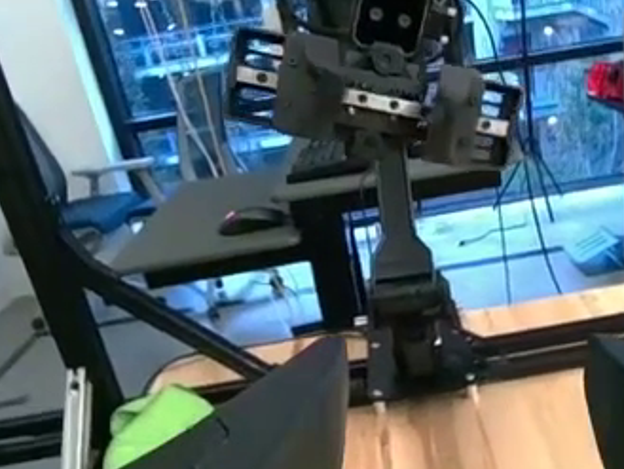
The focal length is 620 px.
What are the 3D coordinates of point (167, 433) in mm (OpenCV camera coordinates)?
(-147, 209, 668)

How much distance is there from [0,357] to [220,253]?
7.605 feet

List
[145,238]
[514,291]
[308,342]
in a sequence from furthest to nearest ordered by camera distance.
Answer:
1. [514,291]
2. [145,238]
3. [308,342]

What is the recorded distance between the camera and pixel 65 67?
3479 mm

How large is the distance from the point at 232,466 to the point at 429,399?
25.71 inches

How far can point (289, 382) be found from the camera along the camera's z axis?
0.275ft

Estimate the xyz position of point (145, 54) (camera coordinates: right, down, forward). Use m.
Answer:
(-0.902, -1.000, 3.649)

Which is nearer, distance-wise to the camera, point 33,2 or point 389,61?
point 389,61

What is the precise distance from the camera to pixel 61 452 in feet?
2.233

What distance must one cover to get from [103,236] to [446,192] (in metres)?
2.366

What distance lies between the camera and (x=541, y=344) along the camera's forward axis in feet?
2.330

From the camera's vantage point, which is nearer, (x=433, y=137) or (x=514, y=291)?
(x=433, y=137)

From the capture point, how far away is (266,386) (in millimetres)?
83

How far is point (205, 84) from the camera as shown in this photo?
324.5cm

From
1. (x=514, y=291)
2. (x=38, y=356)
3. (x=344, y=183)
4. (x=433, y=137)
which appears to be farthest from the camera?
(x=38, y=356)

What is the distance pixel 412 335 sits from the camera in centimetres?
68.1

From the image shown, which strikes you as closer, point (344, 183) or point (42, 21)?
point (344, 183)

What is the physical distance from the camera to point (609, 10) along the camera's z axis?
3199 mm

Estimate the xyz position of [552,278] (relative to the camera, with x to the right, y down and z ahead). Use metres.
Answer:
(1.043, 0.189, 2.520)

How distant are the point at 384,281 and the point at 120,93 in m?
3.384

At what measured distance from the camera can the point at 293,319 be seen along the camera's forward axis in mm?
2860

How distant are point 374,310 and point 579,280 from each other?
82.60 inches

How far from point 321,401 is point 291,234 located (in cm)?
106.2
